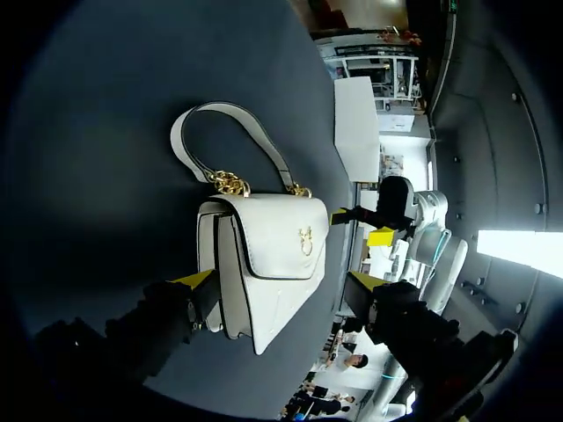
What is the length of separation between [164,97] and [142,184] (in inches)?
2.65

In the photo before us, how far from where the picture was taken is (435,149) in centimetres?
405.0

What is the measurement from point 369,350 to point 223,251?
578.6 centimetres

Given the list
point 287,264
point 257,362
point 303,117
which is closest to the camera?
point 287,264

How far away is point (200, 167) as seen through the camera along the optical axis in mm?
134

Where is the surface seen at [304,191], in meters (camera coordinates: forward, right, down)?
(0.290, 0.037, -0.029)

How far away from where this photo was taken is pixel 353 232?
4.033 feet

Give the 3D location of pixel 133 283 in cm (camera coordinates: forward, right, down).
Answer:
(9.0, -10.2, 5.1)

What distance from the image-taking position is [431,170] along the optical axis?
4366mm

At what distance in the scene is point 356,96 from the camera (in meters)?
0.538

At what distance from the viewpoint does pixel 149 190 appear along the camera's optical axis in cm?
10.4

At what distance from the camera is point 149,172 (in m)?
0.103

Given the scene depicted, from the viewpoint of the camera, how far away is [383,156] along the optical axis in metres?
4.938

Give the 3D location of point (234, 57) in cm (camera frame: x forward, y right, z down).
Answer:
(15.2, -5.2, -17.0)

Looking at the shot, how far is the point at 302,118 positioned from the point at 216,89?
212 mm

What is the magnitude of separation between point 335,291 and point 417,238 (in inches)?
20.73

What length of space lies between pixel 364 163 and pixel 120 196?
0.672 meters

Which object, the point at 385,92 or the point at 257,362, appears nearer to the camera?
the point at 257,362

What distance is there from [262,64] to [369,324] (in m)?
0.292

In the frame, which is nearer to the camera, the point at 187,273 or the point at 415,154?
the point at 187,273

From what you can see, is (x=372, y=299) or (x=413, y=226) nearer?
(x=372, y=299)

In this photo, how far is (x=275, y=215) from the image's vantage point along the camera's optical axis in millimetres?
161

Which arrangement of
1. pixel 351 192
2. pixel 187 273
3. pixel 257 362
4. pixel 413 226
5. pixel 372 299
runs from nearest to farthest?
pixel 372 299
pixel 187 273
pixel 257 362
pixel 413 226
pixel 351 192
